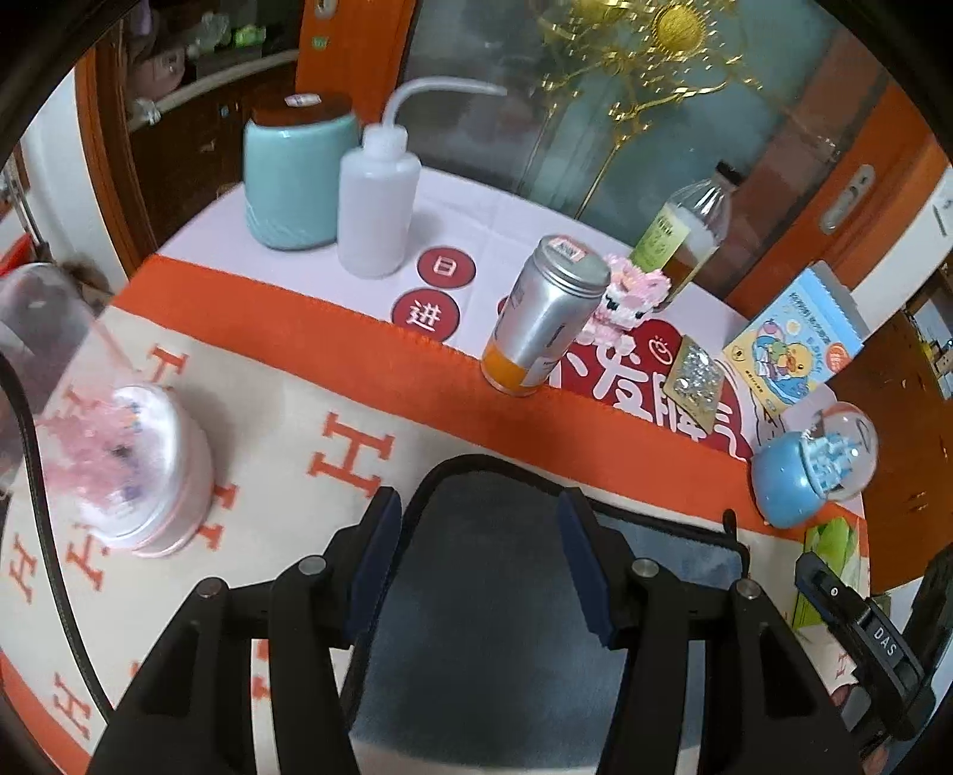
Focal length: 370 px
[request] Is the metal can at (560, 286) wider than 2 cm in width?
[reply] Yes
[request] Picture-wise, does getting the teal jar at (299, 138) to the metal can at (560, 286) require moving it down or up?
[reply] Down
[request] Is the squeeze bottle at (379, 173) sitting left or right of the metal can at (560, 286) in the photo?
[reply] Left
[request] Keeping the metal can at (560, 286) where it is, which way must the teal jar at (299, 138) be moved to reach it, right or left?
[reply] Right
